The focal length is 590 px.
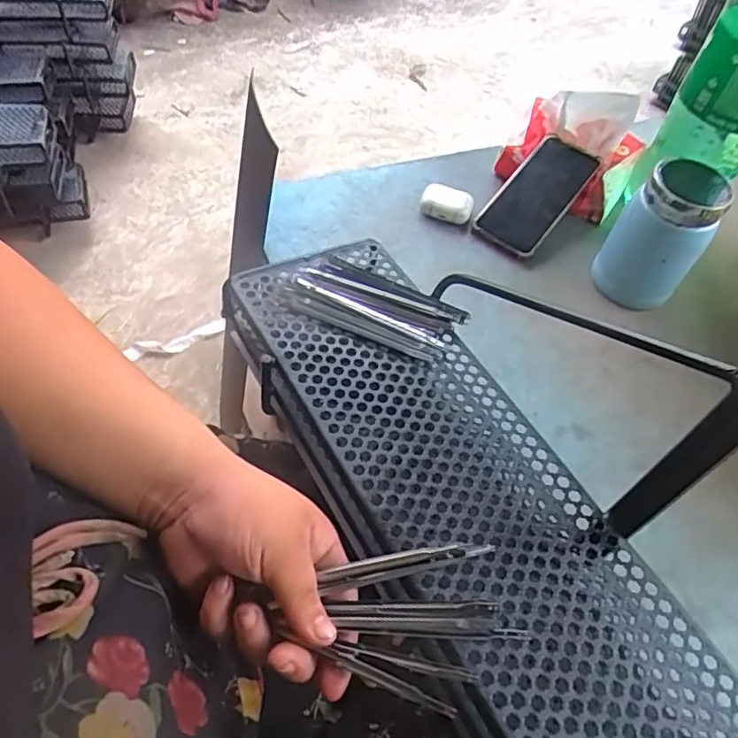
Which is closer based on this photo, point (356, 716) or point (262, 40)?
point (356, 716)

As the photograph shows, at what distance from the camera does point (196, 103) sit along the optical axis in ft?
4.69

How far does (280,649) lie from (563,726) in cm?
15.8

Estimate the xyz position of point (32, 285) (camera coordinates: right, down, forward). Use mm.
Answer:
(-199, -50, 350)

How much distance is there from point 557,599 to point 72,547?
0.905ft

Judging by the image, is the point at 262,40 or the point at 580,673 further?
the point at 262,40

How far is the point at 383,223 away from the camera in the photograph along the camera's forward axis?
664mm

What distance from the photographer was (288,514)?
1.069 ft

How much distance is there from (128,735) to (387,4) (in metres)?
1.90

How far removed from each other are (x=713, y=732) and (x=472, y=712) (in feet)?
0.43

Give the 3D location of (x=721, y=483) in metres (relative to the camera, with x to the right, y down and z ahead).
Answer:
(0.298, 0.097, 0.500)

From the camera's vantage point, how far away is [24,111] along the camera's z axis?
1047 millimetres

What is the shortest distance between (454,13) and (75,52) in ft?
3.94

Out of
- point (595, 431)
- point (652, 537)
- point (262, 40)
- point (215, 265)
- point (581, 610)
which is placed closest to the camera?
point (581, 610)

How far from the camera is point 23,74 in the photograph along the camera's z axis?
1.08 m

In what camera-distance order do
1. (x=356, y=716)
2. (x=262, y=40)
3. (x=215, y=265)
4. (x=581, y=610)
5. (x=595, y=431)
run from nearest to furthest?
(x=581, y=610), (x=356, y=716), (x=595, y=431), (x=215, y=265), (x=262, y=40)

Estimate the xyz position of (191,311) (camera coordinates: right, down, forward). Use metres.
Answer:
(-0.339, -0.111, 1.131)

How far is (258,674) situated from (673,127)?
0.65m

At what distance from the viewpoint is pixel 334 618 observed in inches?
12.64

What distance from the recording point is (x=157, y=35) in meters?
1.58

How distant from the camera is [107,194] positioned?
1.28 m

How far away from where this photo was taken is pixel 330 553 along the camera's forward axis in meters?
0.34
